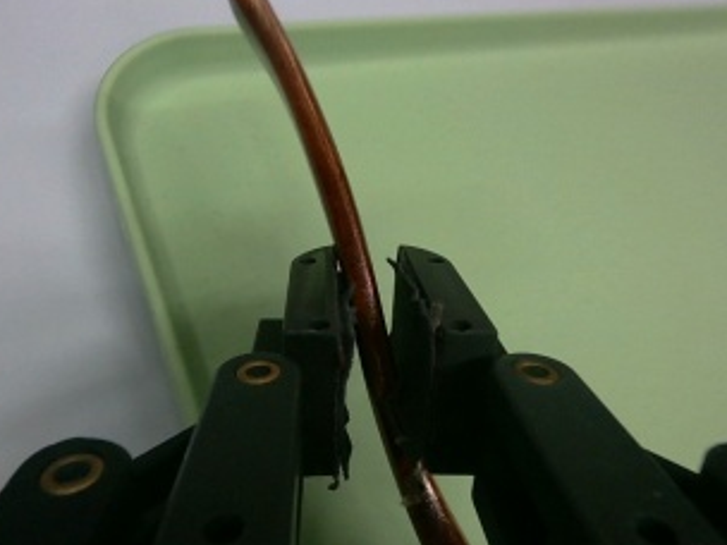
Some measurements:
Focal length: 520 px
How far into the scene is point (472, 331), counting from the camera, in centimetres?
7.8cm.
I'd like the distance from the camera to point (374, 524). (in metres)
0.118m.
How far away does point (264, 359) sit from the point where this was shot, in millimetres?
72mm.
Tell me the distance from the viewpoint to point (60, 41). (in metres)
0.152m.
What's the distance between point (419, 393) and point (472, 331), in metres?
0.013m.
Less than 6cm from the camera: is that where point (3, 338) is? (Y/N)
N.
